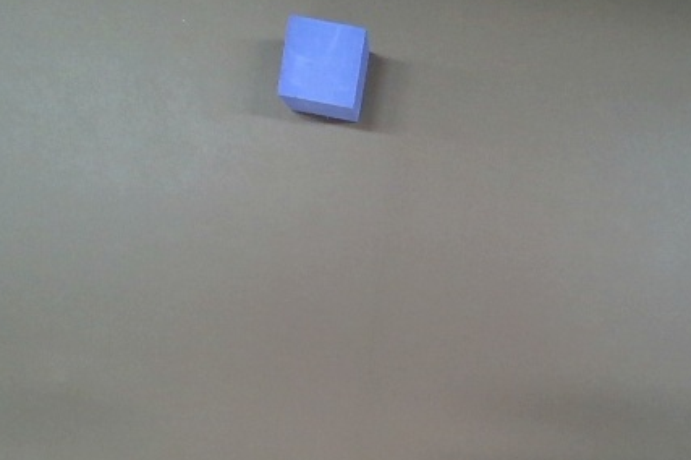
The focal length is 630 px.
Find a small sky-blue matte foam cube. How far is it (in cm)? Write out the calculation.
Position in the image: (326, 52)
Edge pixels: (282, 61), (364, 75)
Size in pixels = √((364 − 282)² + (75 − 61)²) = 83 px
Real size ≈ 6.2 cm
Depth = focal length × real size / size in pixels = 630 × 6.2 / 83 = 47.1 cm
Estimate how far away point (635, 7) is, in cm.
52.8
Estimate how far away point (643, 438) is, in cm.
57.9
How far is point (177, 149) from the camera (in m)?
0.544
